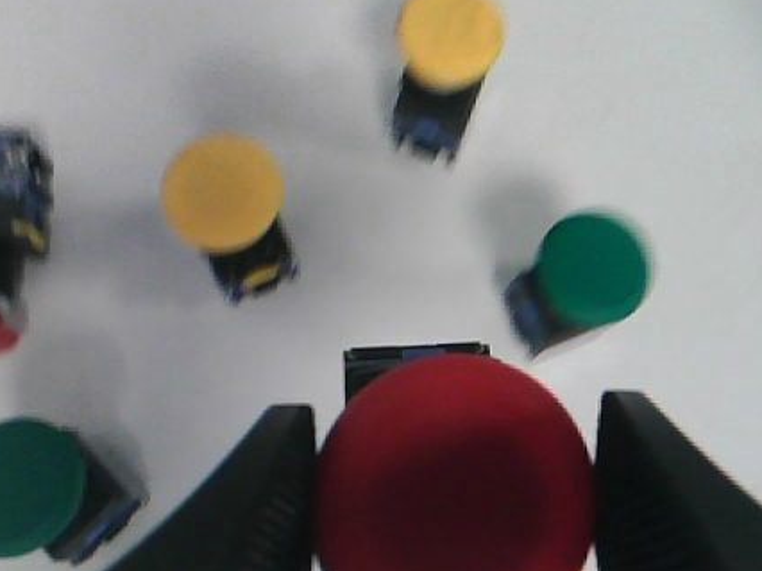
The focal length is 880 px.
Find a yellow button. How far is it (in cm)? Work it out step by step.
Pixel: (224, 179)
Edges: (179, 235), (265, 149)
Size in the image = √((265 − 179)² + (235 − 149)²) = 122 px
True size ≈ 3.9 cm
Distance = focal length × true size ÷ size in the image = 880 × 3.9 ÷ 122 = 28.1 cm
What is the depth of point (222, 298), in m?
0.354
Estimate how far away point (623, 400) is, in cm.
11.2
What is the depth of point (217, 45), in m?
0.387
